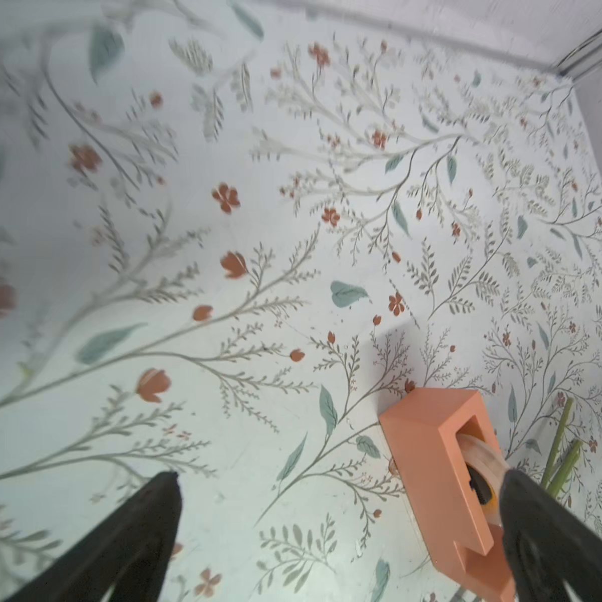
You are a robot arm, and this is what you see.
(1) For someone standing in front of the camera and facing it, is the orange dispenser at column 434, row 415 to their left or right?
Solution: Left
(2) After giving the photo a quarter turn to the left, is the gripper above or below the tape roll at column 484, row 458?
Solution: Below
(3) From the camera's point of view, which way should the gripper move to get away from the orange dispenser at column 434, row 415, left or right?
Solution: Left
